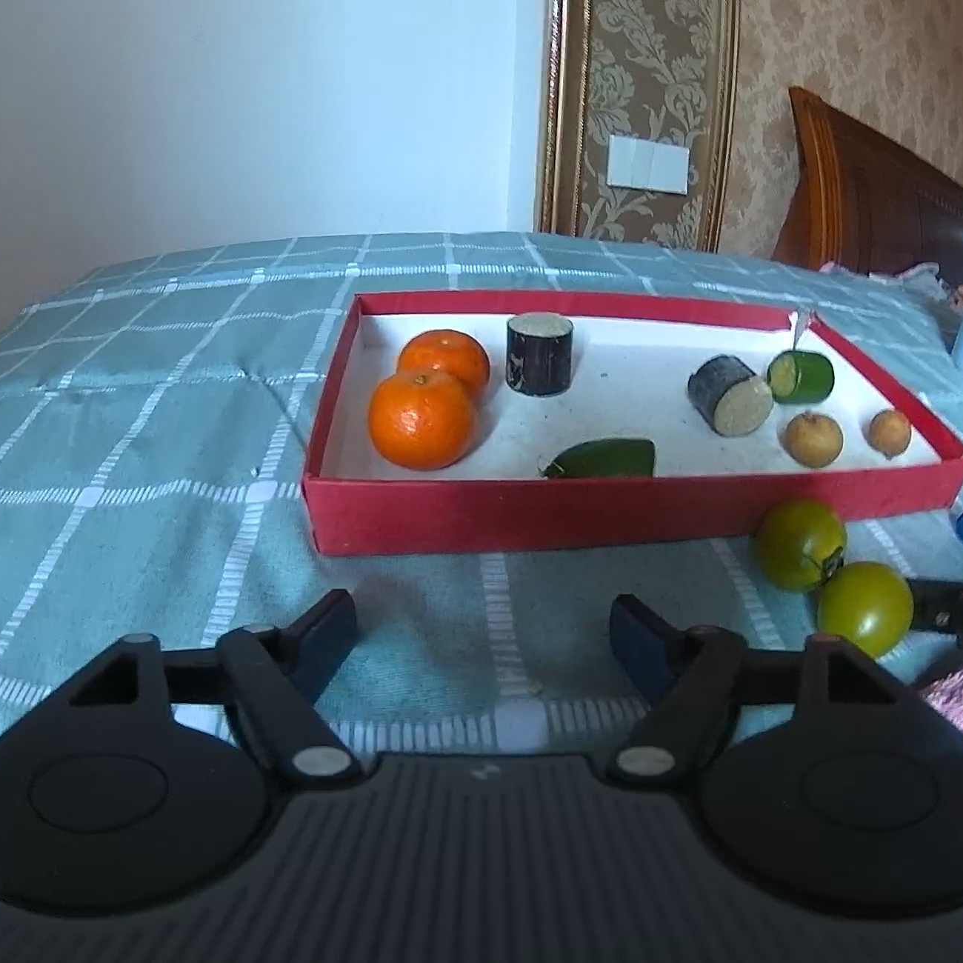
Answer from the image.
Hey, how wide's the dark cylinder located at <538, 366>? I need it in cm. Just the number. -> 3.2
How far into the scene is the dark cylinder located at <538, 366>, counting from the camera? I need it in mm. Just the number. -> 268
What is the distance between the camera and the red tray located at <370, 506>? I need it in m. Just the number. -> 0.171
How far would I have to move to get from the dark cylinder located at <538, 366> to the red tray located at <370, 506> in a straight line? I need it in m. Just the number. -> 0.131
